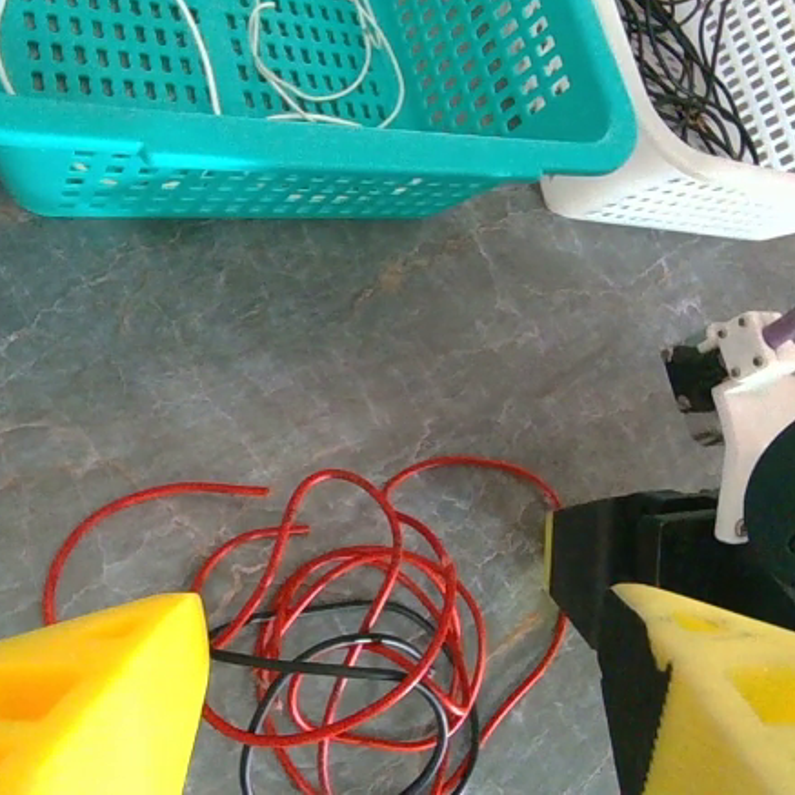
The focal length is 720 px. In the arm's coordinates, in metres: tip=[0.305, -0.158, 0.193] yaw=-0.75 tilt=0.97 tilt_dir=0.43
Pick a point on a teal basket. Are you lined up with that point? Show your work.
Teal basket: pixel (110, 130)
Going straight down, the gripper lands at: (142, 655)
Error right in the image ≈ -0.044 m
Error up in the image ≈ 0.122 m
Image right, in the arm's axes = (cos(yaw), sin(yaw)) = (cos(-0.75), sin(-0.75)) = (0.732, -0.682)
Image up, in the arm's axes = (-sin(yaw), cos(yaw)) = (0.682, 0.732)
Move = error right × image right + error up × image up = -0.044 × (0.732, -0.682) + 0.122 × (0.682, 0.732) = (0.051, 0.119) m
Target = tip + move = (0.305, -0.158) + (0.051, 0.119) = (0.356, -0.039) m
Length of the move = √(0.051² + 0.119²) = 0.129 m
Lined up (within 0.02 m)? 0.129 ≥ 0.02, so no
